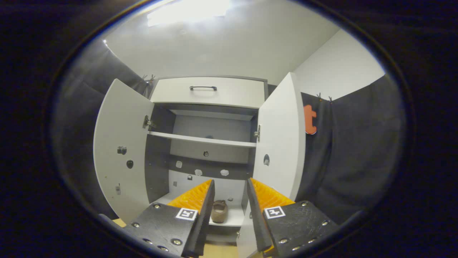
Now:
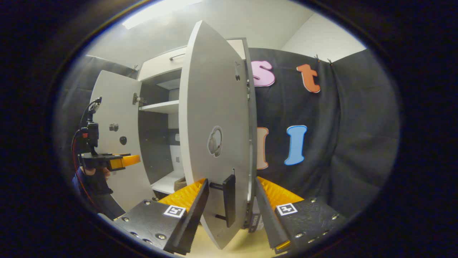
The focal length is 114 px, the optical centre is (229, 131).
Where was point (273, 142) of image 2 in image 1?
hidden
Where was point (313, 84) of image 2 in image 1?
[311, 126]
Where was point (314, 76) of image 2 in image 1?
[313, 117]
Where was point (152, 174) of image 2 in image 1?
[152, 195]
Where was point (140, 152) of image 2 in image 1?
[144, 176]
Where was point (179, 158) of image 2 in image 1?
[177, 183]
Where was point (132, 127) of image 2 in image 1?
[140, 151]
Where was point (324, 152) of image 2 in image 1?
[312, 185]
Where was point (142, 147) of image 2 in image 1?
[146, 171]
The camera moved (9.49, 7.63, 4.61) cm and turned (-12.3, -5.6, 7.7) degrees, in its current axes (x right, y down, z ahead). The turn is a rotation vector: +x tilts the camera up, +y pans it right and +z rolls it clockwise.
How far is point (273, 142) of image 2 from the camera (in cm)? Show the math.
In image 1: hidden, so can't triangulate
Depth by eye: about 65.0 cm
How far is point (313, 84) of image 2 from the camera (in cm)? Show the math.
In image 1: (311, 126)
Lens distortion: too large to triangulate
Depth by eye: about 56.8 cm
